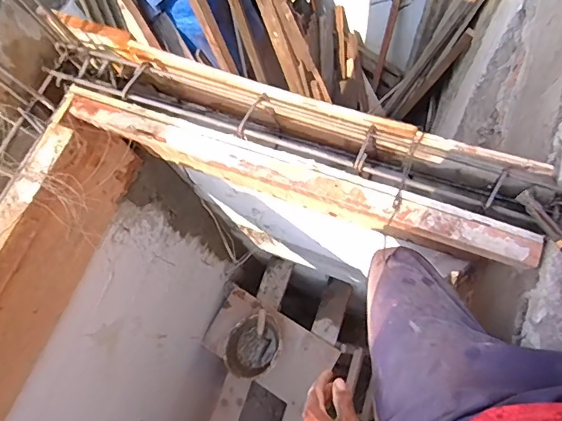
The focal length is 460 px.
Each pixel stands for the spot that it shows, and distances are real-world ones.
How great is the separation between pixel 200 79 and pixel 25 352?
24.47 inches

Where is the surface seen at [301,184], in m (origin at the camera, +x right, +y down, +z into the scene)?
(0.034, -0.041, 0.710)

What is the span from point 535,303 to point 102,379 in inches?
68.04

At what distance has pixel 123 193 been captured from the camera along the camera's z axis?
106.8 centimetres

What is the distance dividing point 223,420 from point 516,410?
182.2cm

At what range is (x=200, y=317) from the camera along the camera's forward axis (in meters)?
2.210

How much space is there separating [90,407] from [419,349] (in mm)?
1664

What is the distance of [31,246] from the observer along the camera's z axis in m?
0.810

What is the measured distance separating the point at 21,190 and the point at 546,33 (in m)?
1.056

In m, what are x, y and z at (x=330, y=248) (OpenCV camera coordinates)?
(0.165, 0.122, 1.501)

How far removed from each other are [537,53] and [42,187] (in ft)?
3.319

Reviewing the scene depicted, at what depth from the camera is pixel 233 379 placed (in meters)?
2.050

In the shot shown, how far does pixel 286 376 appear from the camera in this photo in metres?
2.075

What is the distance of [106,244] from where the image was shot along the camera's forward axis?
1141mm

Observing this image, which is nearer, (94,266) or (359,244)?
(94,266)

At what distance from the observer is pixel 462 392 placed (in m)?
0.530

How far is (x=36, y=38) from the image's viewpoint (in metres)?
0.828

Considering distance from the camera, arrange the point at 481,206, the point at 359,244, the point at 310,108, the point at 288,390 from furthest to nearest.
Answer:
the point at 288,390 > the point at 359,244 > the point at 310,108 > the point at 481,206

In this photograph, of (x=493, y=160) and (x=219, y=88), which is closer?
(x=493, y=160)

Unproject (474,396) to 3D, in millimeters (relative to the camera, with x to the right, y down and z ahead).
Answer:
(220, 210, 526)

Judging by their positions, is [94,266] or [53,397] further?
[53,397]

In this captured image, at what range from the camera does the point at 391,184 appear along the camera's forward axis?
0.720m

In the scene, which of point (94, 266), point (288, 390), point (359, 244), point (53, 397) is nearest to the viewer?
point (94, 266)
